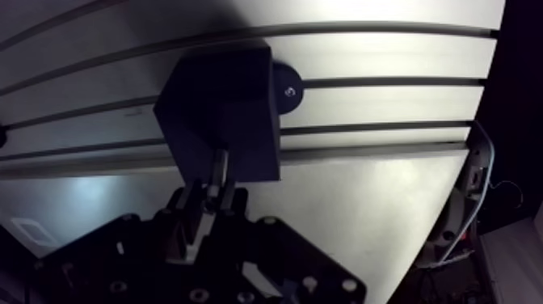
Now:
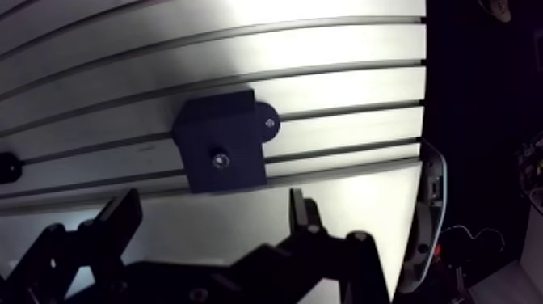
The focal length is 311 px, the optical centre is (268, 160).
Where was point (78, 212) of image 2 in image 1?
[68, 179]
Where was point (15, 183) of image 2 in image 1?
[2, 148]
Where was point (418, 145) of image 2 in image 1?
[467, 129]
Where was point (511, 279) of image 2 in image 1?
[521, 239]
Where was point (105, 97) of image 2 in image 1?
[80, 56]
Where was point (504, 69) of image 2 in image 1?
out of view
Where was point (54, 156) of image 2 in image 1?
[36, 120]
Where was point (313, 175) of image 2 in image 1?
[338, 152]
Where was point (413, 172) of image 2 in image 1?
[456, 160]
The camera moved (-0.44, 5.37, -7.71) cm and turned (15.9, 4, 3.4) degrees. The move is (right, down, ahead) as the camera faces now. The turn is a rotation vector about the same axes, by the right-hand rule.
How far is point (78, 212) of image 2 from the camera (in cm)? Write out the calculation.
In image 1: (68, 179)
Lens distortion: too large to triangulate
Depth by eye ~ 36.6 cm
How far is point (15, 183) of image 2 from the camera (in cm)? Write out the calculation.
In image 1: (2, 148)
Lens distortion: too large to triangulate
Depth by eye ~ 35.5 cm
